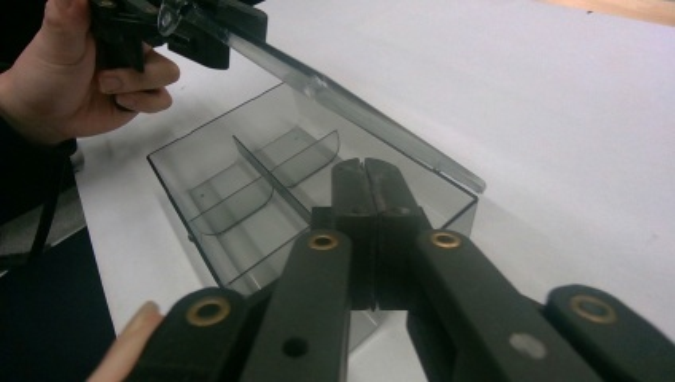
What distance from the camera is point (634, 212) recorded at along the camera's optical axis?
199 mm

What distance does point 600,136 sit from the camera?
24.0 centimetres

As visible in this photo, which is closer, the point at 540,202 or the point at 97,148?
the point at 540,202

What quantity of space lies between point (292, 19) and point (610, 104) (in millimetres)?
379

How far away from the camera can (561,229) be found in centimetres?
19.9

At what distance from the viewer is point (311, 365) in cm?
4.6

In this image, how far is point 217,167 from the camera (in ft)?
0.899

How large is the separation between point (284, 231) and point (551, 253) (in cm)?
15.7

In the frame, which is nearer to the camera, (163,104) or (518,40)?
(163,104)

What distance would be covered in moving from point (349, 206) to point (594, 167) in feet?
0.712

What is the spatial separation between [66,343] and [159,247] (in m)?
0.144

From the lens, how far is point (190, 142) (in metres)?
0.247

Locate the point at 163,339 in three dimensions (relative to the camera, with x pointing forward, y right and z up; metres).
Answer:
(0.052, -0.026, -0.022)

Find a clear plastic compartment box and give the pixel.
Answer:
[241,209]

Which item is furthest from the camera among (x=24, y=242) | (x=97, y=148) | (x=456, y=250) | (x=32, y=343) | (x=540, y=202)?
(x=24, y=242)

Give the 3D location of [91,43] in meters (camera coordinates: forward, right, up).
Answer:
(0.231, -0.165, 0.100)

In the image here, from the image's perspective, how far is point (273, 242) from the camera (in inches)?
8.70

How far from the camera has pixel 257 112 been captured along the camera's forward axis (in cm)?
26.8
